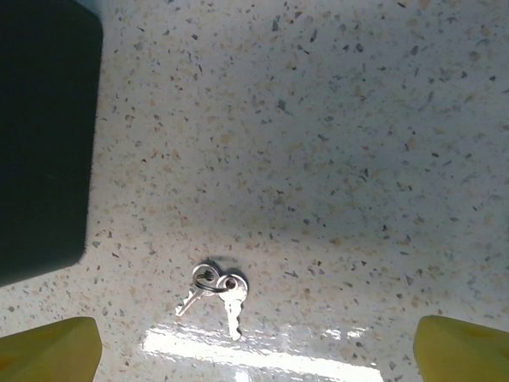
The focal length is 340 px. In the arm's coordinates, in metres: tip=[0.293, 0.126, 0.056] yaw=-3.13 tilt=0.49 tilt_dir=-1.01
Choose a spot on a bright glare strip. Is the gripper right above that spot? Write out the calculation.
Bright glare strip: pixel (258, 355)
Going straight down, the gripper lands at: (286, 286)
Offset right in the picture ≈ -0.012 m
Offset up in the picture ≈ -0.031 m
Picture right, in the arm's axes = (cos(yaw), sin(yaw)) = (cos(-3.13), sin(-3.13)) = (-1.000, -0.012)
Picture up, in the arm's axes = (-sin(yaw), cos(yaw)) = (0.012, -1.000)
Move = offset right * picture right + offset up * picture up = -0.012 * (-1.000, -0.012) + (-0.031) * (0.012, -1.000) = (0.012, 0.031) m
New position = tip + move = (0.293, 0.126) + (0.012, 0.031) = (0.305, 0.157) m
Length of the move = sqrt(0.012^2 + 0.031^2) = 0.033 m
Lined up (within 0.02 m)? 0.033 >= 0.02, so no
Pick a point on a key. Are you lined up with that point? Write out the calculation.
Key: pixel (233, 301)
Going straight down, the gripper lands at: (286, 286)
Offset right in the picture ≈ -0.023 m
Offset up in the picture ≈ -0.008 m
Picture right, in the arm's axes = (cos(yaw), sin(yaw)) = (cos(-3.13), sin(-3.13)) = (-1.000, -0.012)
Picture up, in the arm's axes = (-sin(yaw), cos(yaw)) = (0.012, -1.000)
Move = offset right * picture right + offset up * picture up = -0.023 * (-1.000, -0.012) + (-0.008) * (0.012, -1.000) = (0.023, 0.008) m
New position = tip + move = (0.293, 0.126) + (0.023, 0.008) = (0.316, 0.134) m
Length of the move = sqrt(0.023^2 + 0.008^2) = 0.024 m
Lined up (within 0.02 m)? 0.024 >= 0.02, so no
